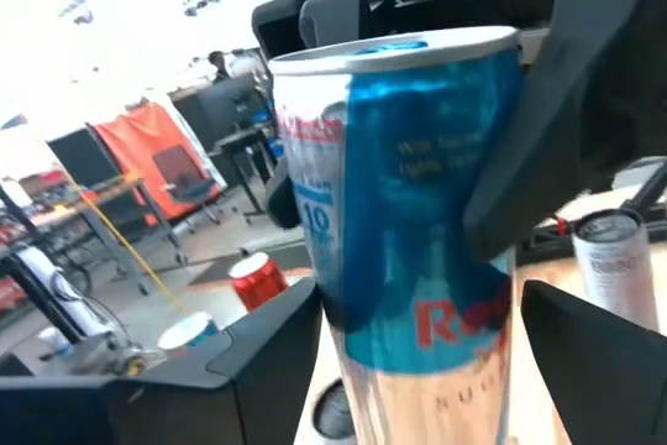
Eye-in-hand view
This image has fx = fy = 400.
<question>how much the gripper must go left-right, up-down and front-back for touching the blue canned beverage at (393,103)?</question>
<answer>left: 9 millimetres, up: 52 millimetres and back: 27 millimetres</answer>
